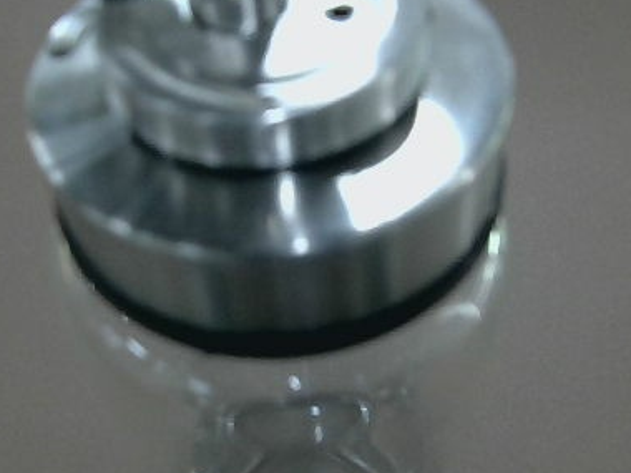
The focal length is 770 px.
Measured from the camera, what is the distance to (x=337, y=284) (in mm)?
73

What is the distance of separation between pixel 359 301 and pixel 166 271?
0.062 feet

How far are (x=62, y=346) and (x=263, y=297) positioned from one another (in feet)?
0.632

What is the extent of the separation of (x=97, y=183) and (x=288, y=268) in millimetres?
20

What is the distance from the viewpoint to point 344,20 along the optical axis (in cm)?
7.4

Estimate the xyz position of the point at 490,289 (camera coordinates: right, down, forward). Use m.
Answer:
(0.059, 0.018, 0.260)

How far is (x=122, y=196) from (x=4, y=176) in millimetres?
245

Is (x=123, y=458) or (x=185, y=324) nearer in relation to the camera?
(x=185, y=324)

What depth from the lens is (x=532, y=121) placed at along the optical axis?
31.1 centimetres

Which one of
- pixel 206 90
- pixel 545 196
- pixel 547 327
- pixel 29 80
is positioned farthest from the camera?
pixel 29 80

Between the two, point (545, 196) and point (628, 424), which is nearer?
point (628, 424)

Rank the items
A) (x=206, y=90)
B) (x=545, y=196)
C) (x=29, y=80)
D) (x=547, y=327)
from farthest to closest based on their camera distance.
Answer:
(x=29, y=80) > (x=545, y=196) > (x=547, y=327) > (x=206, y=90)

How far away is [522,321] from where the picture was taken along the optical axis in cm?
25.3

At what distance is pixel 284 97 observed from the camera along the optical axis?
0.069 metres

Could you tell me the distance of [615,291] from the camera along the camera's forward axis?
260mm

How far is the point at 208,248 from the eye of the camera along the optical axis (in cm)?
6.9

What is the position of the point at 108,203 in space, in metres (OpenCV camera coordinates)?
(-0.019, -0.003, 0.071)

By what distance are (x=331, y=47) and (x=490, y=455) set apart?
17.9 centimetres

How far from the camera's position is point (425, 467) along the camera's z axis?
0.221 m

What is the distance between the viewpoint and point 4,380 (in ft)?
0.784

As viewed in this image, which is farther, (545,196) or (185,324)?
(545,196)

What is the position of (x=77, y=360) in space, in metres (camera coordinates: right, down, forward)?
(-0.076, 0.040, 0.243)
